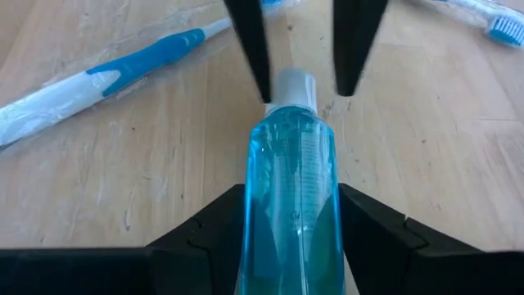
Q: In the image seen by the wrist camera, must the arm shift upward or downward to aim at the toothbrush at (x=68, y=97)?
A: Up
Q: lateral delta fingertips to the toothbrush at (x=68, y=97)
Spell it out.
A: Nine centimetres left
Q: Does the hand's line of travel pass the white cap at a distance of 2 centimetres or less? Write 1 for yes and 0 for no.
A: 0
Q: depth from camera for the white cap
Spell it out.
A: Eleven centimetres
